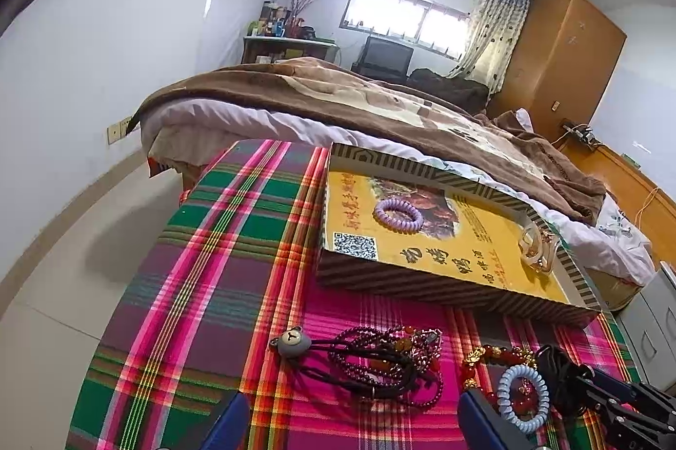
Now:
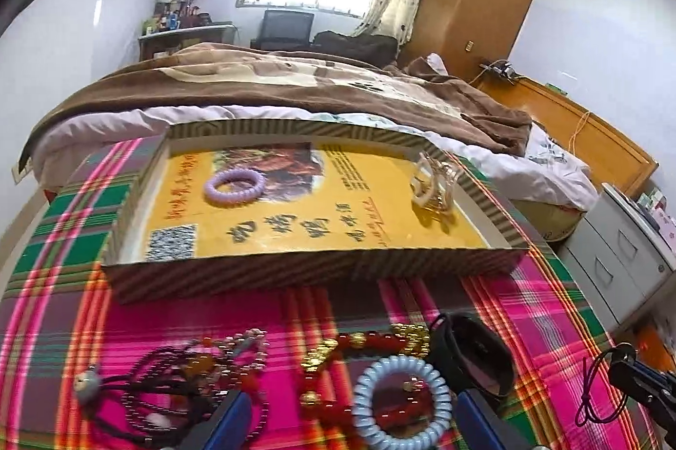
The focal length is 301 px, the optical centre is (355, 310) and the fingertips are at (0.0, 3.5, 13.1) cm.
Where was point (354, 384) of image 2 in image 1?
[497, 380]
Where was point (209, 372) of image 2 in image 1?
[409, 352]
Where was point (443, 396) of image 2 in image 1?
[546, 398]
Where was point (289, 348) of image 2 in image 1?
[452, 348]
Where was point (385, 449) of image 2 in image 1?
[514, 425]
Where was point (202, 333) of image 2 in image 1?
[389, 323]
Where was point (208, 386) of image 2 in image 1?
[411, 361]
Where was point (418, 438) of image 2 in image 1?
[531, 423]
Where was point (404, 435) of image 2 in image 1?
[524, 419]
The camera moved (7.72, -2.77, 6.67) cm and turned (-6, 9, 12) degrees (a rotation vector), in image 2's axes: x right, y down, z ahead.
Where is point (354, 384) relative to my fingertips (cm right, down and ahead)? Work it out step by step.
Same point in image 1: (497, 380)
Lens distortion: too large to triangulate
Estimated depth ≈ 15.8 cm
Right of the camera = (x - centre x) × depth / focal length = (354 - 355) × 15.8 / 301 = -0.1 cm
Down from the camera = (y - centre y) × depth / focal length = (384 - 310) × 15.8 / 301 = 3.9 cm
From the fingertips = (right, down, depth) - fingertips = (-0.1, 3.9, 15.8) - (0.0, 3.5, 13.1) = (-0.1, 0.4, 2.7) cm
Is that point where the fingertips would close? no
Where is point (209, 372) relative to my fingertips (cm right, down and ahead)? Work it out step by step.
Same point in image 1: (409, 352)
Lens distortion: too large to triangulate
Estimated depth ≈ 12.9 cm
Right of the camera ≈ -6.9 cm
Down from the camera ≈ 3.0 cm
From the fingertips = (right, down, depth) - fingertips = (-6.9, 3.0, 12.9) - (0.0, 3.5, 13.1) = (-6.9, -0.5, -0.2) cm
Is that point where the fingertips would close? no
